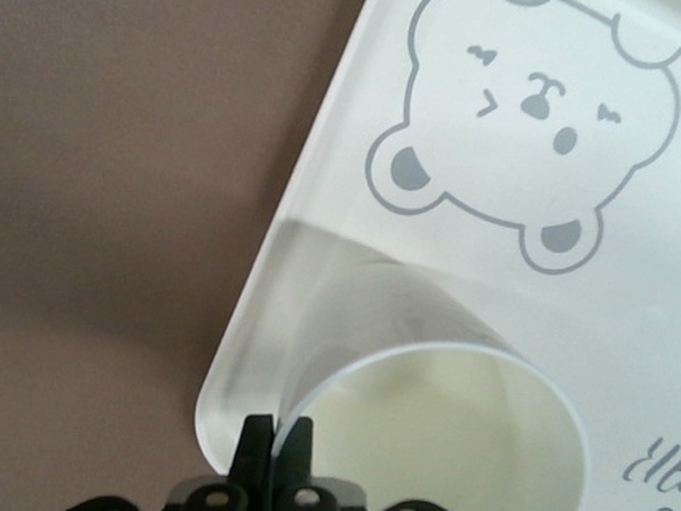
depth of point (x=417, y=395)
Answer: That's 226 mm.
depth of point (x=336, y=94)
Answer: That's 202 mm.
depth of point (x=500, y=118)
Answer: That's 212 mm.
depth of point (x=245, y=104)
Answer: That's 203 mm.
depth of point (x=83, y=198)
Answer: That's 205 mm.
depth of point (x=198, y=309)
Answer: That's 222 mm.
